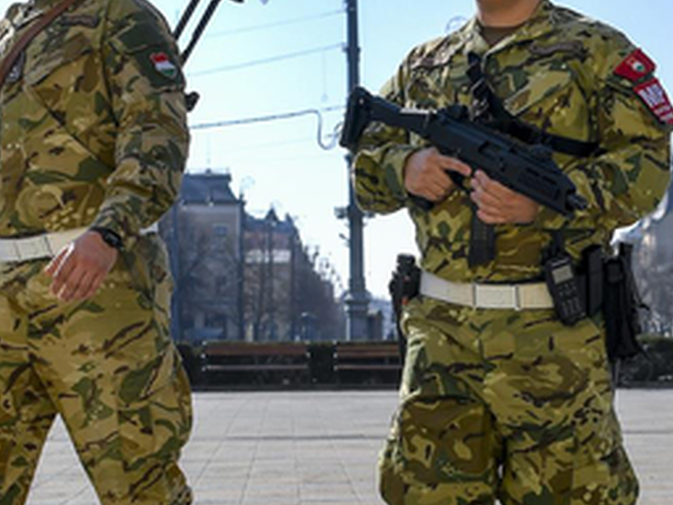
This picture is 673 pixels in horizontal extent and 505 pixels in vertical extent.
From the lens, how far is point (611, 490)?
3334 millimetres

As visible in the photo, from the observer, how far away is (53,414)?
3918 millimetres

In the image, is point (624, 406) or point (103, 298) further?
point (624, 406)

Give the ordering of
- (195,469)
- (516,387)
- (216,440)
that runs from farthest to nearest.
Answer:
(216,440)
(195,469)
(516,387)

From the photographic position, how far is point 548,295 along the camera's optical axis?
11.1 ft

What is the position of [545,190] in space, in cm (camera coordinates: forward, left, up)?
(329, -45, 13)

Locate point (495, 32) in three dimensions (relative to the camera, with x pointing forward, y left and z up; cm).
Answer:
(369, -38, 53)

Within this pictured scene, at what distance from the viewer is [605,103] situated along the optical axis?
11.5ft

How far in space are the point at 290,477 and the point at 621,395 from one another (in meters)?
15.5

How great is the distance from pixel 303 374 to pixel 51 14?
74.4 feet

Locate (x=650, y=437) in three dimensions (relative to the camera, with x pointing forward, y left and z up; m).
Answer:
(13.84, -2.84, -1.67)

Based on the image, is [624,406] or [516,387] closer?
[516,387]

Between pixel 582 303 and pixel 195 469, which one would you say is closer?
pixel 582 303

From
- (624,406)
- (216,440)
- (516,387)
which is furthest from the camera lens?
(624,406)

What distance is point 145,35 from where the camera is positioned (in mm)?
3905

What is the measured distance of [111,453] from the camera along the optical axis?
3.73m

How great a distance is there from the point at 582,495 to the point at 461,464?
27cm

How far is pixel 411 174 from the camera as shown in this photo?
3444 millimetres

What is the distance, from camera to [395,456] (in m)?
3.42

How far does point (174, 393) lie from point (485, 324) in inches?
34.2

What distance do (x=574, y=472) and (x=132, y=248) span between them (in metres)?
1.20

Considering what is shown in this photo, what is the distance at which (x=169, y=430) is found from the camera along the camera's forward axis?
3.77 meters

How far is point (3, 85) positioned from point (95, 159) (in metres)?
0.32
